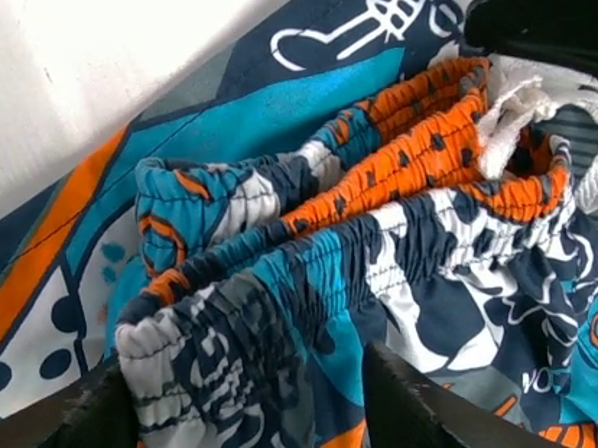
In this image, is the white drawstring seen at (529, 90) less than 20 centimetres from the tips of the fingers?
Yes
What's the distance between the gripper's fingertips and the patterned shorts seen at (480, 278) in centimeters?
Approx. 8.1 centimetres
